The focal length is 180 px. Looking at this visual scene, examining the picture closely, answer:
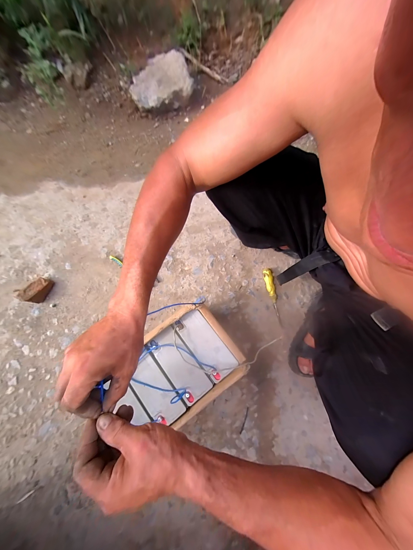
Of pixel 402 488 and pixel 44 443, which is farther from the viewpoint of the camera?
pixel 44 443

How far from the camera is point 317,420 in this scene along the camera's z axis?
1.839 ft

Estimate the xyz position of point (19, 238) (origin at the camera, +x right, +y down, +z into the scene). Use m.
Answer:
(-0.712, -0.137, 0.692)

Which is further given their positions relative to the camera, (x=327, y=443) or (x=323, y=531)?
(x=327, y=443)

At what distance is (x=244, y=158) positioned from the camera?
0.22 meters

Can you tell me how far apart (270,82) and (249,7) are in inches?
43.01

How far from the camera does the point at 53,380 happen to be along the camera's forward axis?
594 millimetres

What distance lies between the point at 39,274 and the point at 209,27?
126.3 cm

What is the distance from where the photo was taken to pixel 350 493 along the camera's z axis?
0.21 meters

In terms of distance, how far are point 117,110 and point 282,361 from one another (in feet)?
3.98

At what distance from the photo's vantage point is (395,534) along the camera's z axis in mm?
176

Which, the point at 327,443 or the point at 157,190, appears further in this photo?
the point at 327,443

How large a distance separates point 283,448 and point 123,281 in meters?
0.69

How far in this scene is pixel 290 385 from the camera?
0.58m

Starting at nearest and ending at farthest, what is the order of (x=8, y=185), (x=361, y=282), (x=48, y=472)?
1. (x=361, y=282)
2. (x=48, y=472)
3. (x=8, y=185)

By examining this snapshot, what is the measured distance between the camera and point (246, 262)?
675 mm

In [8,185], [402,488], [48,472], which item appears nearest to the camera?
[402,488]

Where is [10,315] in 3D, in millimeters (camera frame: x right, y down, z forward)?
(-680, 142, 632)

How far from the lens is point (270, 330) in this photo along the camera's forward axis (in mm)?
614

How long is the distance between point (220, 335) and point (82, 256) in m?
0.59

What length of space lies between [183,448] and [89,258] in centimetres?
67.3

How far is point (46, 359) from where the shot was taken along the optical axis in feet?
1.99

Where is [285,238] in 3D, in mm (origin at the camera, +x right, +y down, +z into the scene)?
(183, -85, 423)
